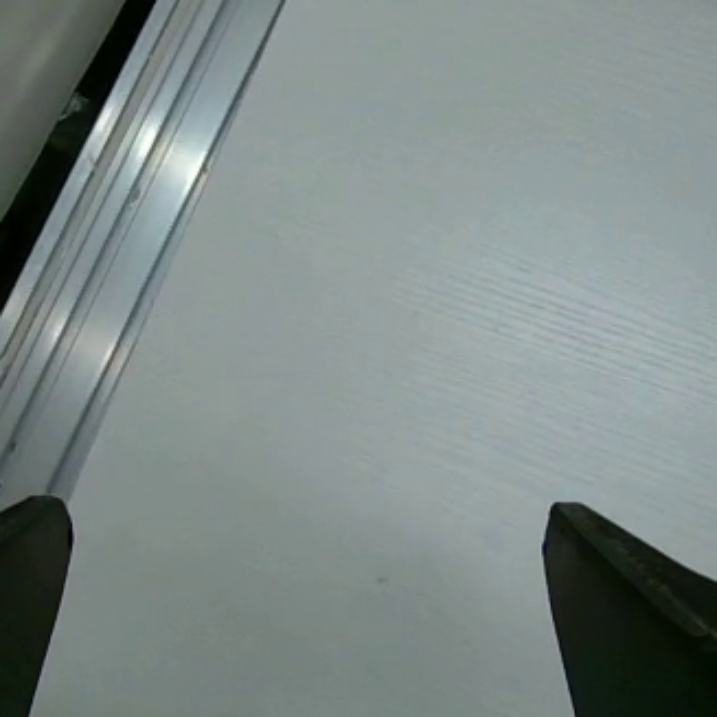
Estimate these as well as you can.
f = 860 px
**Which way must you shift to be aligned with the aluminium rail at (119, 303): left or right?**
Left.

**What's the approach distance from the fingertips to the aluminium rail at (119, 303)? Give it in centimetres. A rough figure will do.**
24 cm.

